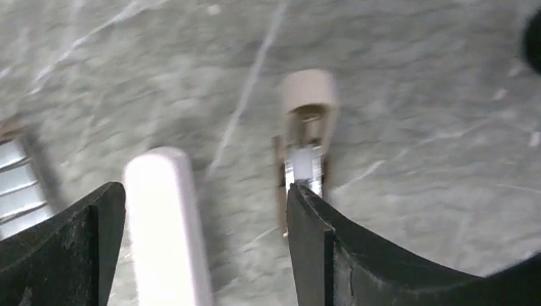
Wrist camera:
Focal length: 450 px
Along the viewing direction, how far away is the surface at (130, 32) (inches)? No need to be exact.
9 inches.
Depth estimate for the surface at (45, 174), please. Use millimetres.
246 millimetres.
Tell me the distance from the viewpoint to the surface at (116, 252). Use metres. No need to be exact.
0.14 metres.
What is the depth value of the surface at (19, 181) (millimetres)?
239 millimetres.
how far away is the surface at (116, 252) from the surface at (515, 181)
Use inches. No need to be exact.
9 inches.
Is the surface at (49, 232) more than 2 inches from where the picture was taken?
Yes.
